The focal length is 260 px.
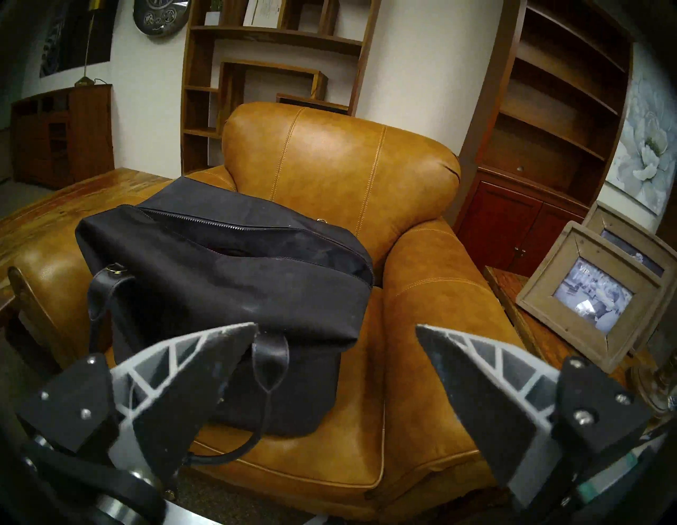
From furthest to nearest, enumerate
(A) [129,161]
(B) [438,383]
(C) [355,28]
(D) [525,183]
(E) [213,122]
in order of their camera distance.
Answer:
(A) [129,161], (E) [213,122], (C) [355,28], (D) [525,183], (B) [438,383]

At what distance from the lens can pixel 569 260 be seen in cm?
54.7

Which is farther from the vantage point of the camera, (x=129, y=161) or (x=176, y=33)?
(x=129, y=161)

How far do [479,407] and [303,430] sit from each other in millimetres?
382

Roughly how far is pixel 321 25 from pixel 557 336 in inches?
67.31

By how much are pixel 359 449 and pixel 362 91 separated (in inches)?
72.30

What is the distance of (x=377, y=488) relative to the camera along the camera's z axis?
0.35m

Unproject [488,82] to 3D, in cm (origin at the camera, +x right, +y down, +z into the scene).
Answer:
(91.1, -103.2, 133.2)

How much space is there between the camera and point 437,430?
1.026ft

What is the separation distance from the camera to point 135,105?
71.54 inches

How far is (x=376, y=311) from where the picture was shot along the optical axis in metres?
0.66

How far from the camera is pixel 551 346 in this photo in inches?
20.05

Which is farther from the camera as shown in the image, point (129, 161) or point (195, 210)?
point (129, 161)

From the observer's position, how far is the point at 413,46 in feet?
4.59

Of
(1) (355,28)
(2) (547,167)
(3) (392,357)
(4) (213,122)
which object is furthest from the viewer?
(4) (213,122)

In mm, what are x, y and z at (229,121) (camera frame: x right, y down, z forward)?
(-369, -472, 851)

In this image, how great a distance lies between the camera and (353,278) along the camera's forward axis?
346mm

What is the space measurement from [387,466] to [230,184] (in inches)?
34.32

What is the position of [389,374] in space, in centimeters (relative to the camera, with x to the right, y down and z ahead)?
(9.8, 21.2, 45.1)

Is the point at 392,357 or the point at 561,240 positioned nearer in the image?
the point at 392,357

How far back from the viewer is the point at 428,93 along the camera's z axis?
4.989 ft

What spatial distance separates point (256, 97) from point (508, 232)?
1.88 m

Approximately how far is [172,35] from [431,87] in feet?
6.25
